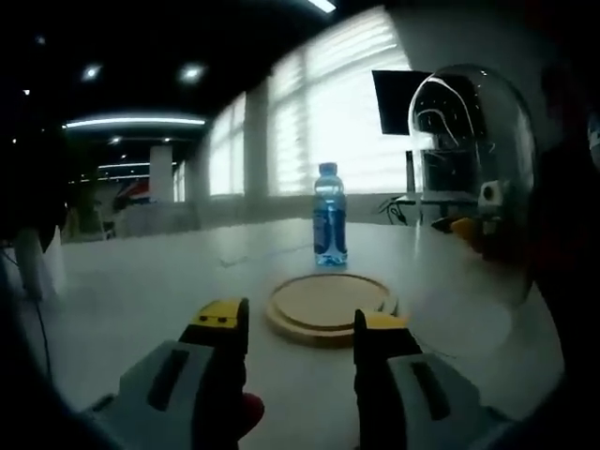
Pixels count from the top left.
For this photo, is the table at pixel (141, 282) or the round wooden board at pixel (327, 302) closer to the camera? the round wooden board
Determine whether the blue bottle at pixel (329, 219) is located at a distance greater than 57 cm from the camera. no
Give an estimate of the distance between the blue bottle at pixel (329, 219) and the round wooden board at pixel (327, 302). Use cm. 20 cm
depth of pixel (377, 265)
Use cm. 41 cm
